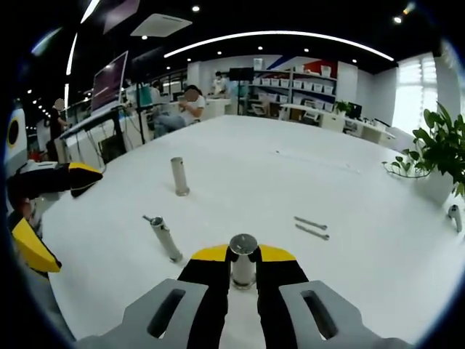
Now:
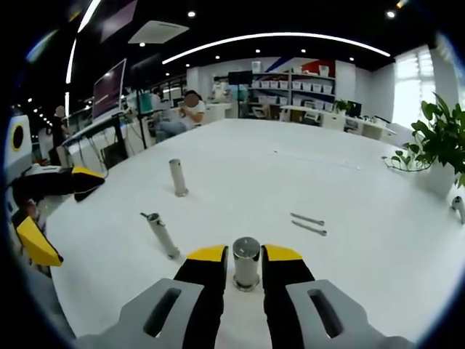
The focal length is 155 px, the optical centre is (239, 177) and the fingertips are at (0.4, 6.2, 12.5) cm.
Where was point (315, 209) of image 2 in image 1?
[317, 211]
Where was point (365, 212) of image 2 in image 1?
[365, 217]
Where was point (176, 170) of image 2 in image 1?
[178, 169]
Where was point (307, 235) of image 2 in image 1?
[310, 239]
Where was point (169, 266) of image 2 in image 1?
[171, 268]
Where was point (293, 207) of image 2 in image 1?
[297, 210]
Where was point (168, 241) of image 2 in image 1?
[171, 245]
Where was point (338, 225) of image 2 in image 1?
[339, 228]
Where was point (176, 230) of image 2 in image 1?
[177, 229]
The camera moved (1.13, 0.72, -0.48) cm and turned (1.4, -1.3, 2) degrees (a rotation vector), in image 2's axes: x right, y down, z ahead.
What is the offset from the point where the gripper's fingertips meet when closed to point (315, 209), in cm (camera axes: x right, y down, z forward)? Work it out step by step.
Match in image 1: (317, 211)
Lens distortion: too large to triangulate
Depth by eye: about 21.9 cm
Right of the camera: about 11.9 cm
Down from the camera: about 4.9 cm
From the fingertips = (right, down, depth) - fingertips = (11.9, 4.9, 21.9) - (0.4, 6.2, 12.5) = (11.5, -1.3, 9.4) cm
Would closing now pinch that exact spot? no
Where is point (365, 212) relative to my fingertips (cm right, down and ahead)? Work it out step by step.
Match in image 1: (365, 217)
Lens distortion: too large to triangulate
Depth by eye: about 19.5 cm
Right of the camera: about 21.7 cm
Down from the camera: about 6.0 cm
From the fingertips = (right, down, depth) - fingertips = (21.7, 6.0, 19.5) - (0.4, 6.2, 12.5) = (21.3, -0.2, 7.0) cm
Would closing now pinch that exact spot? no
